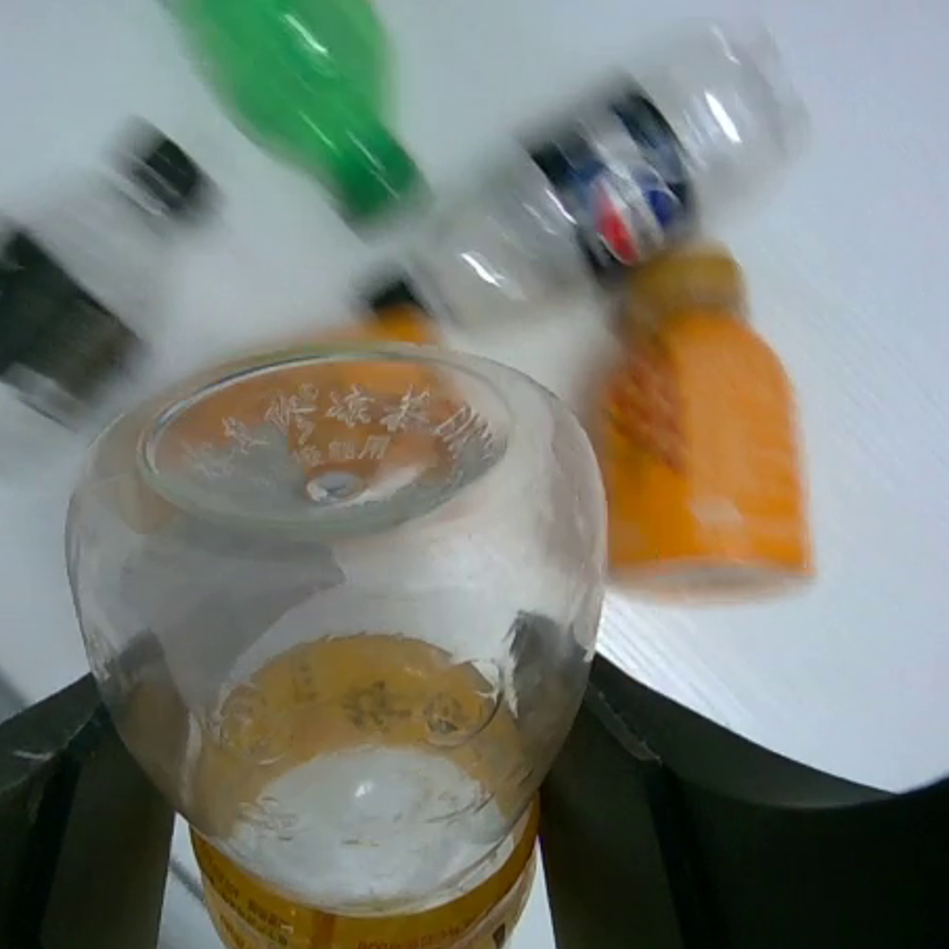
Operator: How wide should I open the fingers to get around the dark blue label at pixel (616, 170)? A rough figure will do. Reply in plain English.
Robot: roughly 4 centimetres
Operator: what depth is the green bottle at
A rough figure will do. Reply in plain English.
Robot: Looks like 29 centimetres.
